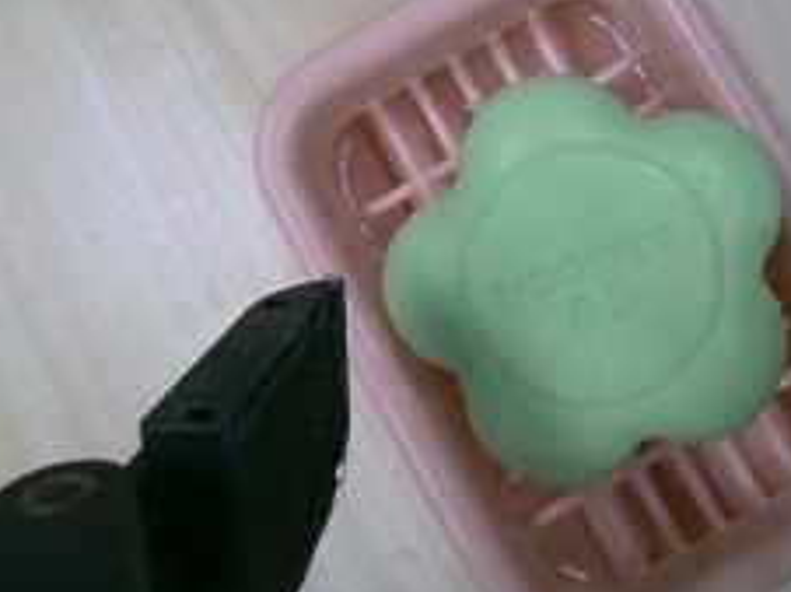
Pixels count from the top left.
Does the green soap surpass 0.04 metres in width? True or false? true
How far away does the pink soap dish sit from the point where this was shot? 0.143 metres from the camera.
